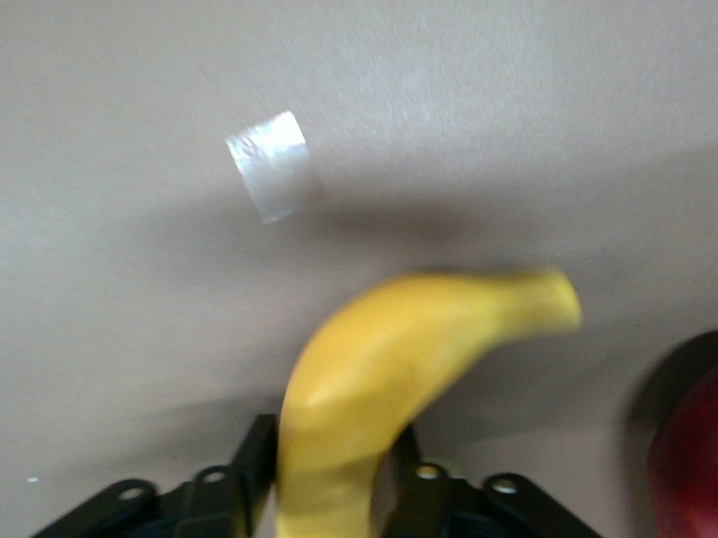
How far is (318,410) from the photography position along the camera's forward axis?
12.7 cm

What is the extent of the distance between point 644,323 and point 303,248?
0.389 ft

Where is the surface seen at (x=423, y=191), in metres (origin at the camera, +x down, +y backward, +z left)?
(-0.027, -0.140, -0.020)

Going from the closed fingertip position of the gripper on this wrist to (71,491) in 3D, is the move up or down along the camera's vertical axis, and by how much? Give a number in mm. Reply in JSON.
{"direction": "down", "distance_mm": 27}

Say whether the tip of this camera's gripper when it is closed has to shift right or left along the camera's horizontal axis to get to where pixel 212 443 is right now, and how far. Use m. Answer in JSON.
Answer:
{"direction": "left", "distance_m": 0.048}

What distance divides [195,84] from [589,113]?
122 millimetres

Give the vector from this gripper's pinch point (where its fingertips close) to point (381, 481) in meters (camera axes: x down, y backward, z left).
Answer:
(0.017, -0.001, -0.018)

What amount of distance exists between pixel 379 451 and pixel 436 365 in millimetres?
33

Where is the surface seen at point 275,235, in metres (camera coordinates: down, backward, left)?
(-0.013, -0.146, 0.029)

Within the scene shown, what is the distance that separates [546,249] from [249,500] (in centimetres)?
12.0

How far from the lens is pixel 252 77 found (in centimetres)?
13.4

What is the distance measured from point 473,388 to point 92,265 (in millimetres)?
142

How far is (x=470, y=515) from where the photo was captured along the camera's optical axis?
0.105m

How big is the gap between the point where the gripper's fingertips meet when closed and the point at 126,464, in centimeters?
8.5

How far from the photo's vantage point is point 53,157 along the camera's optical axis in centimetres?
14.3

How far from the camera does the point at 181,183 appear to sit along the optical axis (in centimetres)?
14.3

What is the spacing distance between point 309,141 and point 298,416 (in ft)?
0.278

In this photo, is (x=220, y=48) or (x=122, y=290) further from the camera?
(x=122, y=290)

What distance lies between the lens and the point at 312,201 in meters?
0.142

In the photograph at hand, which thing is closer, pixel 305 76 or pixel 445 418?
pixel 305 76

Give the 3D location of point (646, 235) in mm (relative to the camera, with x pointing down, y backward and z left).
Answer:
(-12, -140, -92)

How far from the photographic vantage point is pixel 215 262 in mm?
149

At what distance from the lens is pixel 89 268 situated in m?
0.152

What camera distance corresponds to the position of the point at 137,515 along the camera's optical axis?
102 mm
